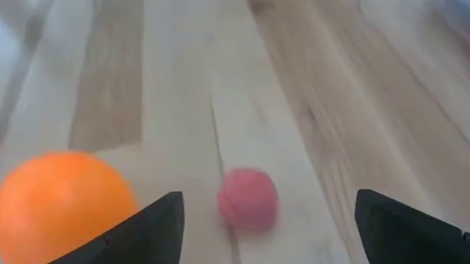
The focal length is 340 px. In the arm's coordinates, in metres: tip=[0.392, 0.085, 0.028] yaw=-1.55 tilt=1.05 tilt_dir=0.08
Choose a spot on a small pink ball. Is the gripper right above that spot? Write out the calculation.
Small pink ball: at (248, 201)
Spot straight below the gripper: (276, 253)
Offset right in the picture: about -0.009 m
Offset up in the picture: about 0.013 m
Picture right, in the arm's axes = (cos(yaw), sin(yaw)) = (cos(-1.55), sin(-1.55)) = (0.021, -1.000)
Picture up, in the arm's axes = (-sin(yaw), cos(yaw)) = (1.000, 0.021)
Move = offset right * picture right + offset up * picture up = -0.009 * (0.021, -1.000) + 0.013 * (1.000, 0.021) = (0.013, 0.009) m
Target = tip + move = (0.392, 0.085) + (0.013, 0.009) = (0.405, 0.094) m
Distance to move = sqrt(0.013^2 + 0.009^2) = 0.016 m
Lined up (within 0.02 m)? 0.016 < 0.02, so yes
